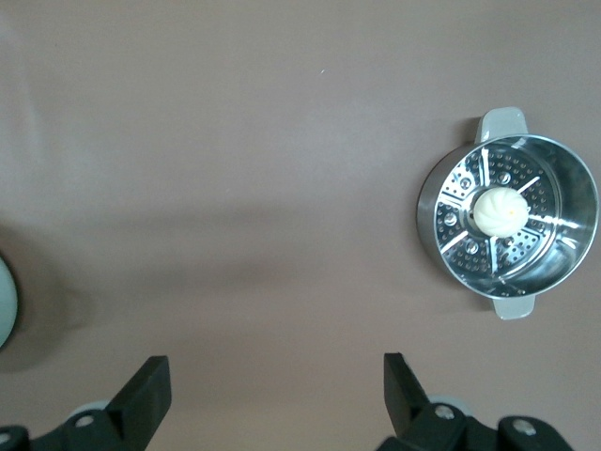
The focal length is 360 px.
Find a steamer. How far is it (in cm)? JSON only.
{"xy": [426, 220], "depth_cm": 54.4}
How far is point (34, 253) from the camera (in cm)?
58.9
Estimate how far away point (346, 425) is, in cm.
63.7
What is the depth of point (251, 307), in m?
0.60
